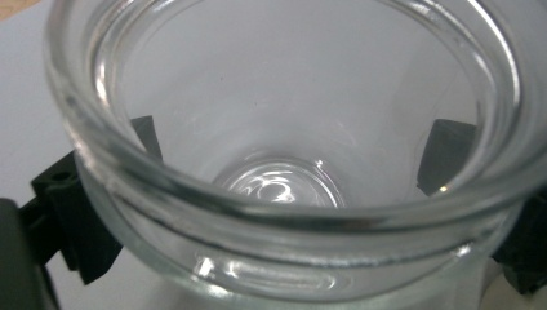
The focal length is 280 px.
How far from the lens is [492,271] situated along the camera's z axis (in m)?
0.11

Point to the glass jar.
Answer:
(284, 194)

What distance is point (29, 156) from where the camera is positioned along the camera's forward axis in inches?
5.76

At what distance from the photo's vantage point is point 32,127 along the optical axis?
0.512 feet

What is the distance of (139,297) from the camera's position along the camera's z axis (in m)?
0.11

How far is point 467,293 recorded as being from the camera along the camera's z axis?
0.10 metres

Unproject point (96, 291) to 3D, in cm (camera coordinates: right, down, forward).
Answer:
(-7.3, 5.6, 11.4)

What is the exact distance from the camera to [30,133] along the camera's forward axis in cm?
15.4

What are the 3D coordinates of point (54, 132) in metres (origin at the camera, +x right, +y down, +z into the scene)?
(-0.122, -0.013, 0.155)

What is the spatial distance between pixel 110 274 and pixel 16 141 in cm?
9.7

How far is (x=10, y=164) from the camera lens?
144mm

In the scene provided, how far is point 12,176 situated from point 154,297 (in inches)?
3.91

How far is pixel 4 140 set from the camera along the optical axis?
0.15 meters
